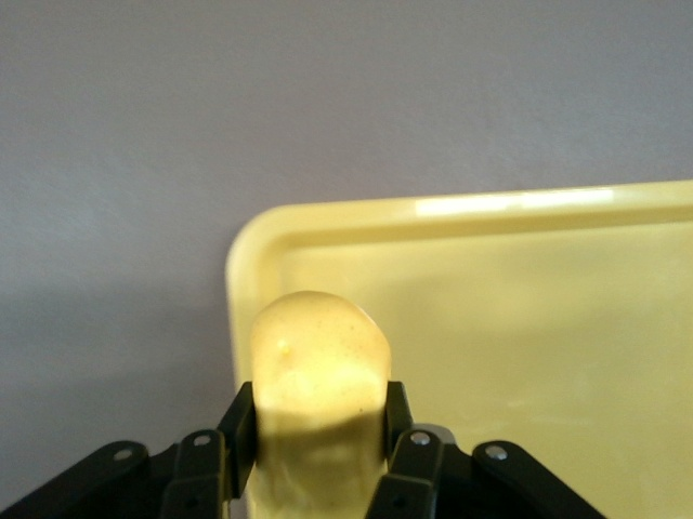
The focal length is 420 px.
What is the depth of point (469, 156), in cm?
25.1
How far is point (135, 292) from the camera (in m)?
0.241
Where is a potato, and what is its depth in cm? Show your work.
Location: (321, 373)
Edges: (255, 404), (384, 404)
Apparent span = 384 − 255 = 129 px
Actual span ≈ 4.2 cm
Depth = focal length × actual span / apparent span = 420 × 4.2 / 129 = 13.7 cm
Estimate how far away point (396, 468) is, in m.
0.101
